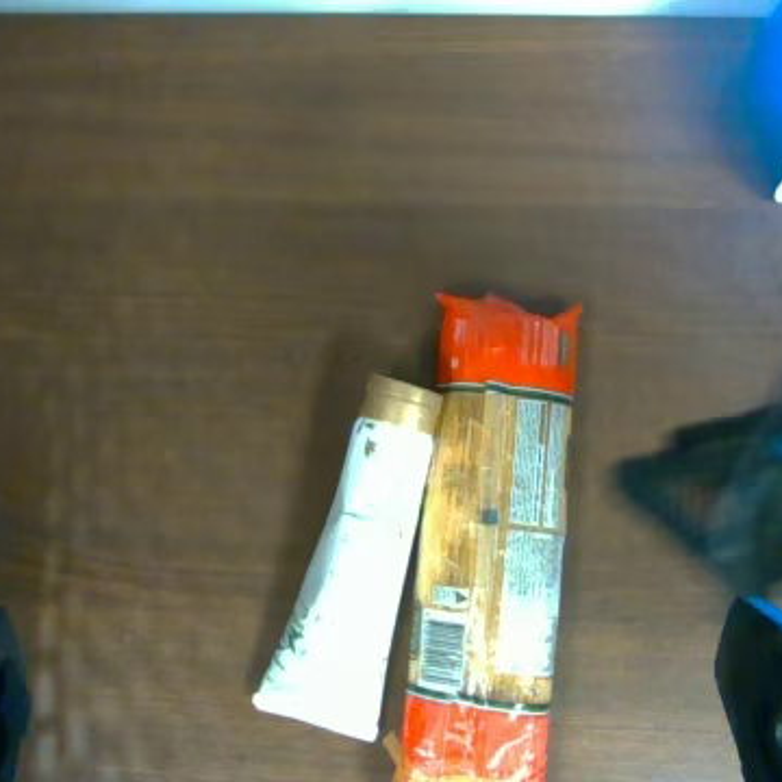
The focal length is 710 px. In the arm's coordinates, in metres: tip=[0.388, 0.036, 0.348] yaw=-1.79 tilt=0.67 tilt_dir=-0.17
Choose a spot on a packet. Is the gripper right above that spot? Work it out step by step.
Packet: at (494, 546)
Spot straight below the gripper: (395, 566)
Error right in the image: about 0.057 m
Error up in the image: about 0.012 m
Image right, in the arm's axes = (cos(yaw), sin(yaw)) = (cos(-1.79), sin(-1.79)) = (-0.217, -0.976)
Image up, in the arm's axes = (-sin(yaw), cos(yaw)) = (0.976, -0.217)
Move = error right * image right + error up * image up = 0.057 * (-0.217, -0.976) + 0.012 * (0.976, -0.217) = (-0.001, -0.058) m
Target = tip + move = (0.388, 0.036) + (-0.001, -0.058) = (0.387, -0.022) m
Length of the move = sqrt((-0.001)^2 + (-0.058)^2) = 0.058 m
Lined up (within 0.02 m)? 0.058 >= 0.02, so no
